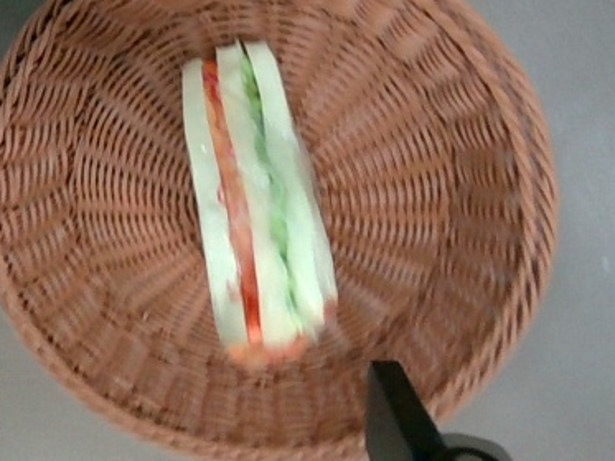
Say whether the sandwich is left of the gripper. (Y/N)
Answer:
N
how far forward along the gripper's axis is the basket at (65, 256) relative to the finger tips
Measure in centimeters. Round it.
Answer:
21 centimeters
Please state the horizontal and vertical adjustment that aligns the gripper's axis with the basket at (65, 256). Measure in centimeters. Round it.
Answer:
9 centimeters left and 4 centimeters down
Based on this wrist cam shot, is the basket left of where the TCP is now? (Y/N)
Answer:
Y
